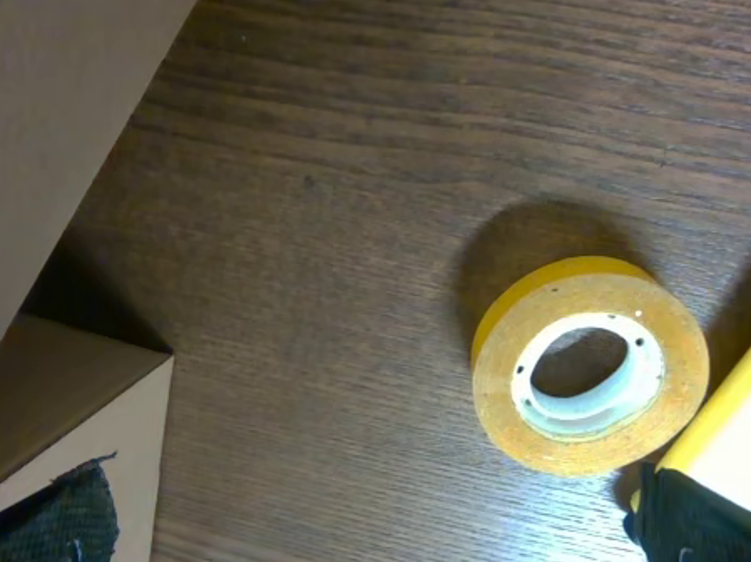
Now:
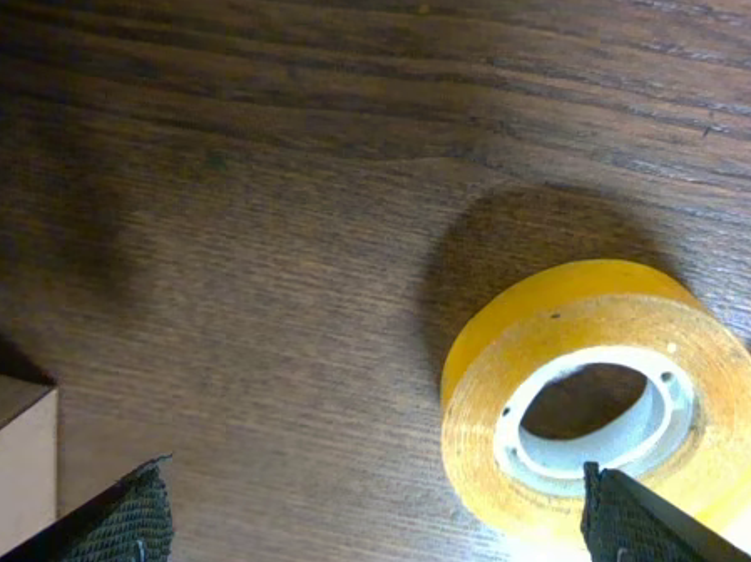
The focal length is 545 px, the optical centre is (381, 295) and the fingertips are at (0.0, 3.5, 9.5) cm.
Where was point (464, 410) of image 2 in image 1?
[489, 364]
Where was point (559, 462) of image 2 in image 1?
[561, 408]
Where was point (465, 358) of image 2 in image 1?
[490, 324]
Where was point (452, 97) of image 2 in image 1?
[482, 140]
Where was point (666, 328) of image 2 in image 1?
[634, 298]
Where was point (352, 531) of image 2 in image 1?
[397, 477]
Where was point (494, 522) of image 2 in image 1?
[513, 467]
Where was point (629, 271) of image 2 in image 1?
[610, 262]
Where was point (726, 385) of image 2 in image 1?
[679, 342]
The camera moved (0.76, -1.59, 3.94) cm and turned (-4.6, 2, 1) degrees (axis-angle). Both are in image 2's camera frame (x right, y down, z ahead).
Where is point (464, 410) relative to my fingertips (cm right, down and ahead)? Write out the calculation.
Same point in image 1: (489, 364)
Lens distortion: small
Corrected for the turn = (489, 364) rotated by (4.6, -2, -1) degrees = (469, 318)
Parallax in y = 318 - 410 = -92 px
Pixels from centre = 318 - 295 = 23 px
Depth = (focal length * move down - pixels from centre * move ahead) / parallax = (545 * (-1.59) - 23 * 3.94) / (-92) = (-866.55 - 90.62) / (-92) = -957.17 / (-92) = 10.4 cm
Right of the camera = (x - centre x) * depth / focal length = (464 - 381) * 10.4 / 545 = 1.6 cm
Down from the camera = (y - centre y) * depth / focal length = (410 - 295) * 10.4 / 545 = 2.2 cm
Offset = (right, down, depth) - fingertips = (1.6, 2.2, 10.4) - (0.0, 3.5, 9.5) = (1.6, -1.3, 0.9) cm
Between the fingers? maybe
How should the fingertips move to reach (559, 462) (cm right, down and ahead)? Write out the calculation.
Same point in image 1: (561, 408)
Lens distortion: small
Corrected for the turn = (561, 408) rotated by (4.6, -2, -1) degrees = (539, 359)
Parallax in y = 359 - 462 = -103 px
Pixels from centre = 359 - 295 = 64 px
Depth = (focal length * move down - pixels from centre * move ahead) / parallax = (545 * (-1.59) - 64 * 3.94) / (-103) = (-866.55 - 252.16) / (-103) = -1118.71 / (-103) = 10.9 cm
Right of the camera = (x - centre x) * depth / focal length = (559 - 381) * 10.9 / 545 = 3.6 cm
Down from the camera = (y - centre y) * depth / focal length = (462 - 295) * 10.9 / 545 = 3.3 cm
Offset = (right, down, depth) - fingertips = (3.6, 3.3, 10.9) - (0.0, 3.5, 9.5) = (3.6, -0.2, 1.4) cm
Between the fingers? maybe
